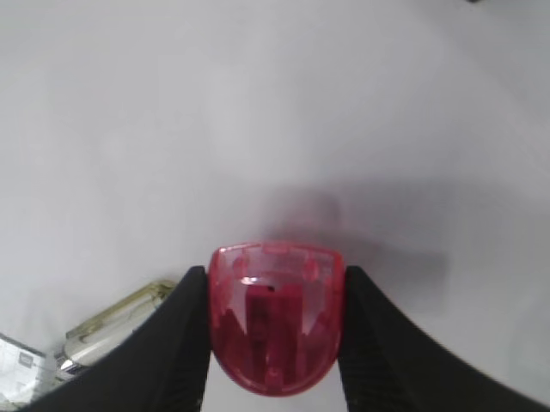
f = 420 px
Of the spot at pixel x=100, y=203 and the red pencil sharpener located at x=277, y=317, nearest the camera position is the red pencil sharpener located at x=277, y=317.
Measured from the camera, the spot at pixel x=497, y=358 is 13.3 cm away.
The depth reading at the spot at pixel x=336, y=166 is 12.9 cm.
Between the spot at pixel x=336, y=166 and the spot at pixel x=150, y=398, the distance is 8.5 cm.
